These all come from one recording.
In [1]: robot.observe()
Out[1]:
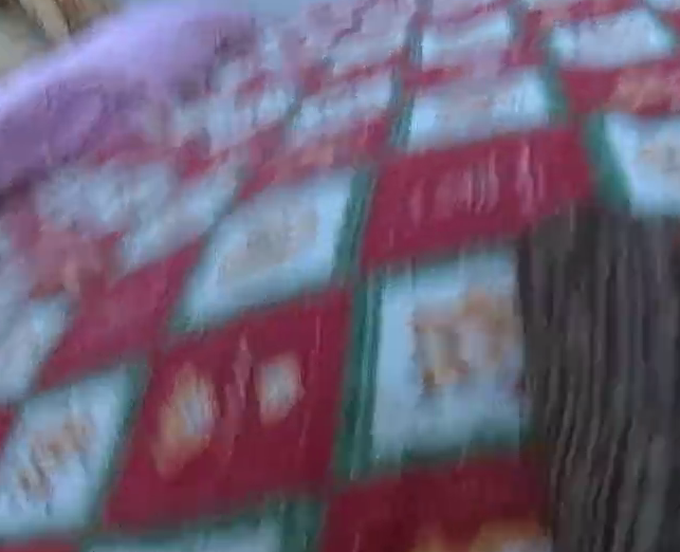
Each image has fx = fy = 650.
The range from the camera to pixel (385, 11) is 81.1 centimetres.
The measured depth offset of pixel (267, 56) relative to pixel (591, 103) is 51.9 centimetres.
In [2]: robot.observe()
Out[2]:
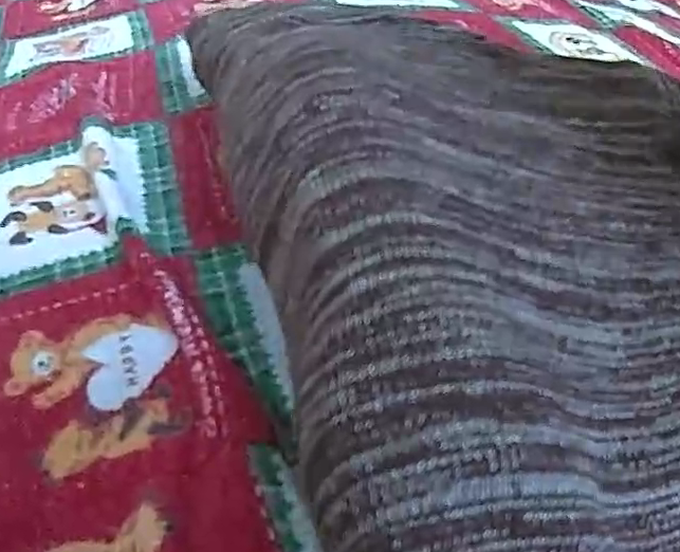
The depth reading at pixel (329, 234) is 12.3 centimetres.
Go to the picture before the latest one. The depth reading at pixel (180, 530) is 18.8 centimetres.
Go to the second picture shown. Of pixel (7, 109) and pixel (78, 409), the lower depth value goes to pixel (78, 409).
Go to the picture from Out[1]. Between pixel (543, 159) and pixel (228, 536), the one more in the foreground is pixel (228, 536).
